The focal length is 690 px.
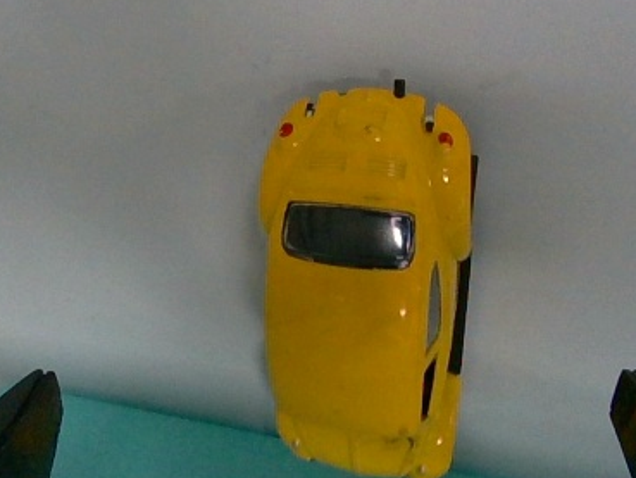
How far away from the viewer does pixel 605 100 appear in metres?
0.143

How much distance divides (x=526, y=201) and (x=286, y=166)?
0.183 ft

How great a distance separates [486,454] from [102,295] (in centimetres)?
12.4

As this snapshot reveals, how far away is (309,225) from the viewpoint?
0.454 ft

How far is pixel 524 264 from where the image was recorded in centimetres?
16.8

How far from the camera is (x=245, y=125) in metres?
0.165

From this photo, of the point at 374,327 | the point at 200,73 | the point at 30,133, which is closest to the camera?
the point at 374,327

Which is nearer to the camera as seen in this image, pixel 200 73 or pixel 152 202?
pixel 200 73

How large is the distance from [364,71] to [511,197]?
0.044 metres

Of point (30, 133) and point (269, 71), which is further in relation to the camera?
point (30, 133)

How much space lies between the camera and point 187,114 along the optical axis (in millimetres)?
167

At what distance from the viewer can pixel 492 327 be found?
0.590ft

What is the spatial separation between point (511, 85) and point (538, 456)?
0.109m

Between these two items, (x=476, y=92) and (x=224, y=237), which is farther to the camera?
(x=224, y=237)

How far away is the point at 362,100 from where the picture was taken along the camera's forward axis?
5.59 inches

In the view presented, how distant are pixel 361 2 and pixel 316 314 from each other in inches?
2.57

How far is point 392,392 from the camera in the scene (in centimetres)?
14.4

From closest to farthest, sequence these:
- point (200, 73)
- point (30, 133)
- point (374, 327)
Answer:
point (374, 327) → point (200, 73) → point (30, 133)

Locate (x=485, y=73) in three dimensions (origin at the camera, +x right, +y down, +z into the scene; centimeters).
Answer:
(3.5, -3.4, 14.6)

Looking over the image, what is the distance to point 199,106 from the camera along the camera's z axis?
0.542 feet

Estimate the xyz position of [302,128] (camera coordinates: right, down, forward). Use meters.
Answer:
(-0.003, -0.023, 0.145)

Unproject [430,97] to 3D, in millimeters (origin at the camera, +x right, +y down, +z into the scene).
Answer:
(24, -31, 151)
